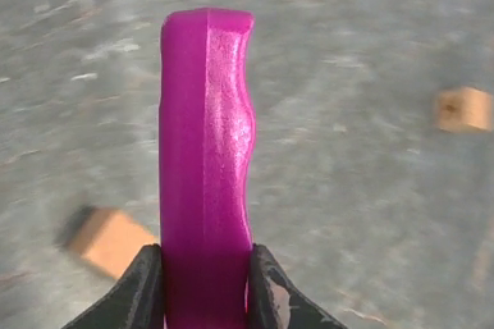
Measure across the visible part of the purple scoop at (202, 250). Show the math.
True size ~ 2.1 cm
Edge pixels: (162, 250), (249, 250)
Apparent size = 249 - 162 = 87 px
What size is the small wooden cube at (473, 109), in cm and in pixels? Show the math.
True size ~ 4.4 cm
Edge pixels: (437, 109), (493, 109)
Apparent size = 493 - 437 = 56 px
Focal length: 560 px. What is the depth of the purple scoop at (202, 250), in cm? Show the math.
Distance = focal length * true size / apparent size = 560 * 2.1 / 87 = 13.5 cm
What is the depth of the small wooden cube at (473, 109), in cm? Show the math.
Distance = focal length * true size / apparent size = 560 * 4.4 / 56 = 44.0 cm
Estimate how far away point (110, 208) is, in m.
0.29
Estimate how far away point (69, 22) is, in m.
0.30
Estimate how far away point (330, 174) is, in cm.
39.7
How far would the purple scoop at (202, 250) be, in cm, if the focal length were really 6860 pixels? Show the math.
Distance = focal length * true size / apparent size = 6860 * 2.1 / 87 = 165.6 cm
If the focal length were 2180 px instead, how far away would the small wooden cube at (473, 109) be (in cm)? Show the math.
Distance = focal length * true size / apparent size = 2180 * 4.4 / 56 = 171.3 cm
